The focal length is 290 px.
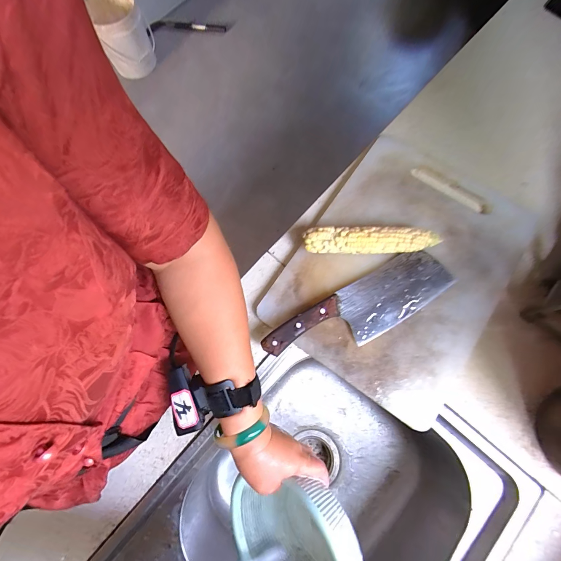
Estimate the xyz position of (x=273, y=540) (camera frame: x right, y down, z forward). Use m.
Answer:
(-0.010, 0.344, 0.385)

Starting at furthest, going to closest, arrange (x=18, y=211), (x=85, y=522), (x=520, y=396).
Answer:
(x=520, y=396) > (x=85, y=522) > (x=18, y=211)

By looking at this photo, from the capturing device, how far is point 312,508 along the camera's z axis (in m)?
0.285

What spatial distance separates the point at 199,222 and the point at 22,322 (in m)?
0.143

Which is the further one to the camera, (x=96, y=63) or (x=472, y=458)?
(x=472, y=458)

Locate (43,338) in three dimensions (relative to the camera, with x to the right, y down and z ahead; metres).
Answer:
(-0.115, 0.028, 0.141)

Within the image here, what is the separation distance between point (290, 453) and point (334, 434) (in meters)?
0.314

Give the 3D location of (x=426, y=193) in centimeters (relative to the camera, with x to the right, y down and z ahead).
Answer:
(23.9, -14.2, 47.9)

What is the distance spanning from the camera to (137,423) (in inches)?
12.42

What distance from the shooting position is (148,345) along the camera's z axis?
0.937 ft

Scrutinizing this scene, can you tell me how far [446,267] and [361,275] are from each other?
13.5 centimetres

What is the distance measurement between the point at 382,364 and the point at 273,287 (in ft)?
0.636

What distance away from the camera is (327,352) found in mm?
426

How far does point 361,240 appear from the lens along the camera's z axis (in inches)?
16.72

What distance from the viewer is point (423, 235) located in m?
0.426

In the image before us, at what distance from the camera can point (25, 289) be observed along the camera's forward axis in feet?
0.432

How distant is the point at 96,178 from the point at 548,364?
1.961 ft

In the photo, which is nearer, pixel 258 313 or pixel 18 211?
pixel 18 211

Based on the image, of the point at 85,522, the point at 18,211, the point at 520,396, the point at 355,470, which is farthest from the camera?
the point at 355,470

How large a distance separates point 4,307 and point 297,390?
0.549m

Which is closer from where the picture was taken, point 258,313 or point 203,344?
point 203,344

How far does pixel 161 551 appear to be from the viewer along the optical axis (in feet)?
1.305

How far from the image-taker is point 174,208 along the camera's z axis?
0.706 feet
